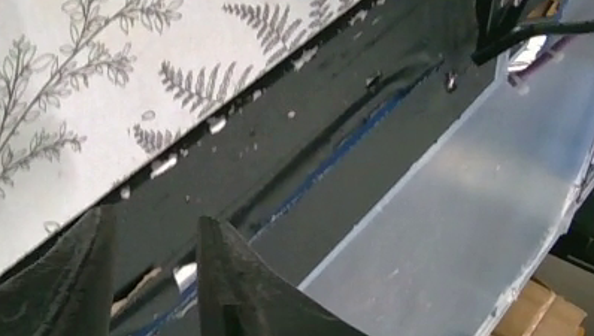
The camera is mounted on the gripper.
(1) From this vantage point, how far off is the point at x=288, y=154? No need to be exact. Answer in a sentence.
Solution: The photo places the point at x=288, y=154 at a depth of 262 millimeters.
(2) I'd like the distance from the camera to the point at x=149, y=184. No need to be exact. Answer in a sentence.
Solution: The point at x=149, y=184 sits 198 millimeters from the camera.
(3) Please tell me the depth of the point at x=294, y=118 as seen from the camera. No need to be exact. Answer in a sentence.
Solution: The estimated depth of the point at x=294, y=118 from the camera is 254 millimeters.
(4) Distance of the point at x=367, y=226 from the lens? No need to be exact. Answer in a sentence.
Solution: The distance between the camera and the point at x=367, y=226 comes out to 357 millimeters.
